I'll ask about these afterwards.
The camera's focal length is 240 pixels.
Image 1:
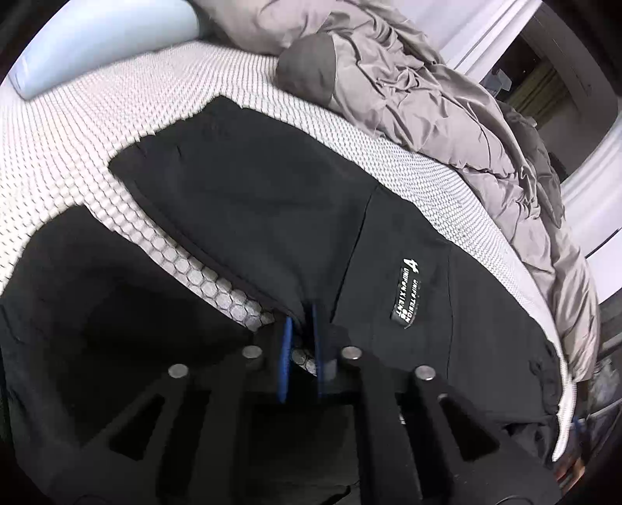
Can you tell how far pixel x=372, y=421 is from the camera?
0.049 m
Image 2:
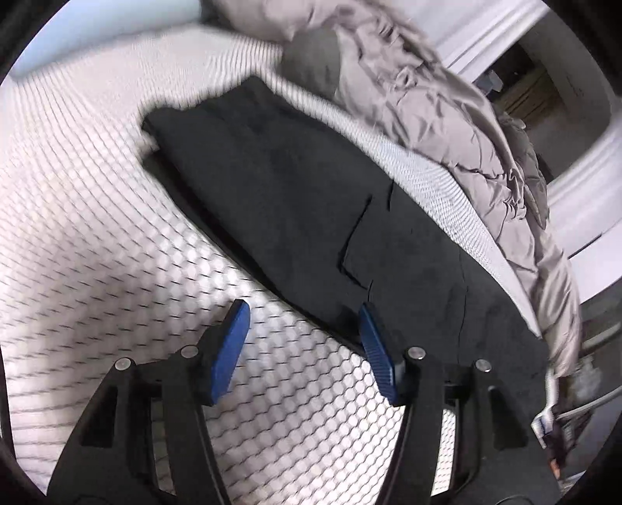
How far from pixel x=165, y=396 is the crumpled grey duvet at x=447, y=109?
0.531 m
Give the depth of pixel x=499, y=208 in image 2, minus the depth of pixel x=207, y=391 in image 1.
0.346 m
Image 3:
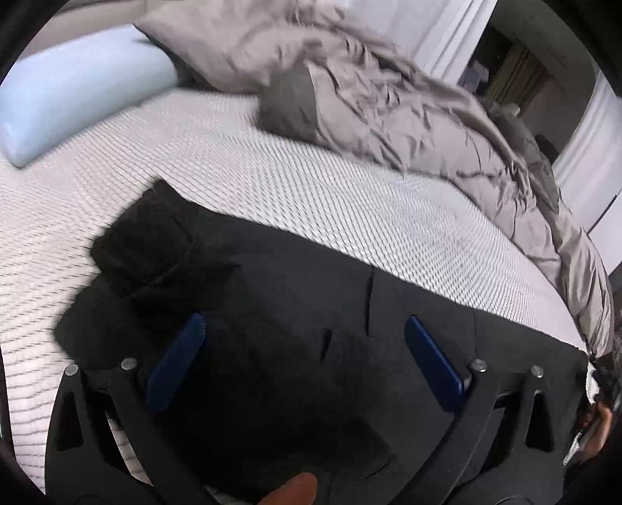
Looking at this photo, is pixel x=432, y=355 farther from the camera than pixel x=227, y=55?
No
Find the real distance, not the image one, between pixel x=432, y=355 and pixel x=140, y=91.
0.592 m
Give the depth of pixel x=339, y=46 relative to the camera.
0.421 m
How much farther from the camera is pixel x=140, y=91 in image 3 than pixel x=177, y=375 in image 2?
0.263 m
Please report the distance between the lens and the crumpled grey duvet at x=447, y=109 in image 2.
0.344 m
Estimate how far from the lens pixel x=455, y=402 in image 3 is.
0.061 m
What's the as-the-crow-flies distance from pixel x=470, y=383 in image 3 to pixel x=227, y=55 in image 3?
0.567 m
